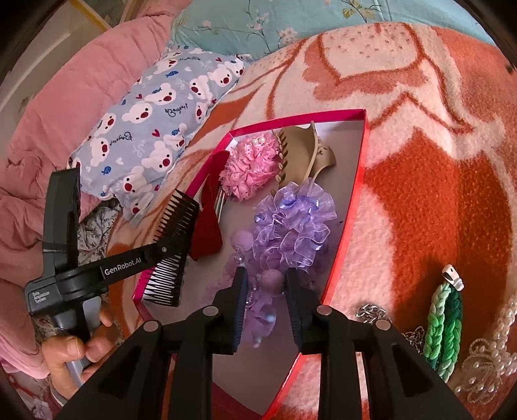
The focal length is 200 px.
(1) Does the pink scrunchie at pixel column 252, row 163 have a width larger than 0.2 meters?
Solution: No
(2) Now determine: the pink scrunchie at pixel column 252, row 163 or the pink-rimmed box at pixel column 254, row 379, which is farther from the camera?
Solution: Looks like the pink scrunchie.
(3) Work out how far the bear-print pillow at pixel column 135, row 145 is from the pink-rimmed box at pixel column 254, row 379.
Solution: I get 46.2 centimeters.
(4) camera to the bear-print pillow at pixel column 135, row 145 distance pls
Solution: The bear-print pillow at pixel column 135, row 145 sits about 35.2 centimeters away.
